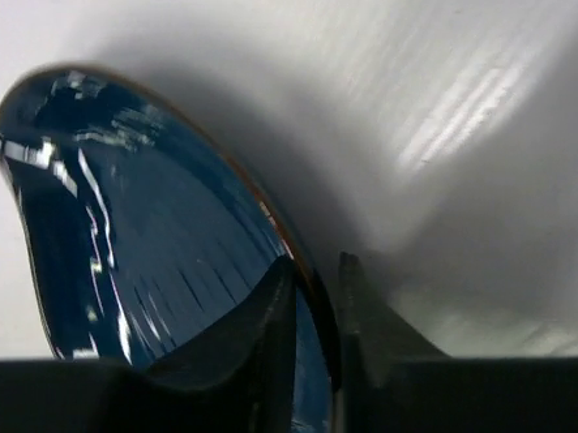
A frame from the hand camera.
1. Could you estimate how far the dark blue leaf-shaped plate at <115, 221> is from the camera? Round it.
roughly 20 centimetres
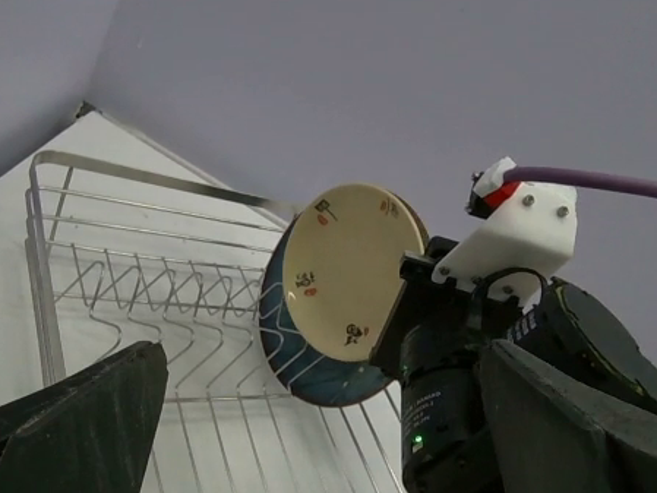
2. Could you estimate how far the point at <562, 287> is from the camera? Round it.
roughly 25 centimetres
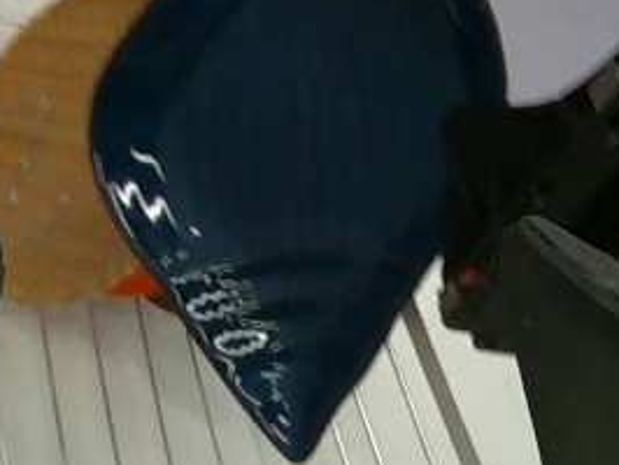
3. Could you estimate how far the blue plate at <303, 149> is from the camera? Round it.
roughly 33 centimetres
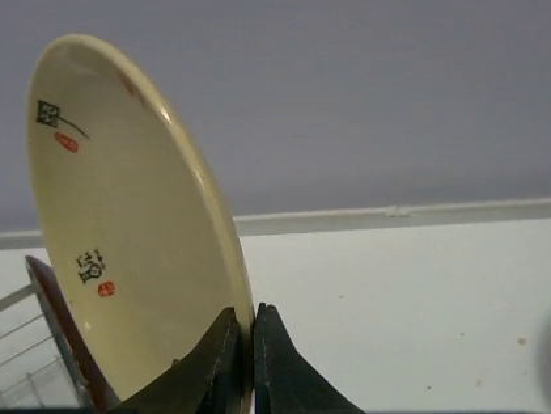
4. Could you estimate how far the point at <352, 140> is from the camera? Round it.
roughly 55 centimetres
